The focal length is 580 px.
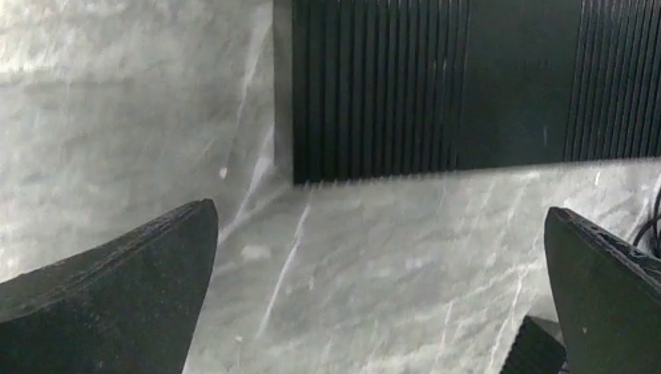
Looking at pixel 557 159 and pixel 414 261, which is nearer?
pixel 557 159

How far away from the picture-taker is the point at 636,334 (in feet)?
0.285

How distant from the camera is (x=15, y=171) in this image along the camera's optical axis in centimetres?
16.2

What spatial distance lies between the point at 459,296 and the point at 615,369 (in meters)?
0.131

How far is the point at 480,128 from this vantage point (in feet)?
0.552

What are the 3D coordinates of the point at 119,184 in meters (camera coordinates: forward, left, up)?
(0.171, 0.059, 0.001)

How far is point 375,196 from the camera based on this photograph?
200mm

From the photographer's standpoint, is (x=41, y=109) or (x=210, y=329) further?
(x=210, y=329)

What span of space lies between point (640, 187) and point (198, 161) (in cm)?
19.2

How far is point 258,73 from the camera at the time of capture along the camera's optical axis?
0.174m

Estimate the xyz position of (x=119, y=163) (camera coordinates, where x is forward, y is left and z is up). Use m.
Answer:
(0.169, 0.059, 0.007)

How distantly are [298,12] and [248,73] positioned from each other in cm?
3.5

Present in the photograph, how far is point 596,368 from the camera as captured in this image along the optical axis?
4.18 inches

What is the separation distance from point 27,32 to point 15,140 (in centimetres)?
2.8

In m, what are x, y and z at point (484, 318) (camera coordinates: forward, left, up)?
(0.236, -0.064, -0.055)

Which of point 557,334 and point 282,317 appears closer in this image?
point 282,317

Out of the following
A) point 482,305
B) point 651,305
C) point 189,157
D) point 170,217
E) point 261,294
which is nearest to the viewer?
point 651,305

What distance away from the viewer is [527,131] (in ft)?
0.564

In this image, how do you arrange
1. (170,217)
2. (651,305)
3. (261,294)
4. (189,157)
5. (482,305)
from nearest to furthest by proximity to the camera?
(651,305) < (170,217) < (189,157) < (261,294) < (482,305)

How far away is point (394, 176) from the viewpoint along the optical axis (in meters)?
0.166

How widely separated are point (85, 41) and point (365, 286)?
0.119m

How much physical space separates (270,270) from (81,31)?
91mm

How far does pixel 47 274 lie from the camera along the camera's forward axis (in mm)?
101
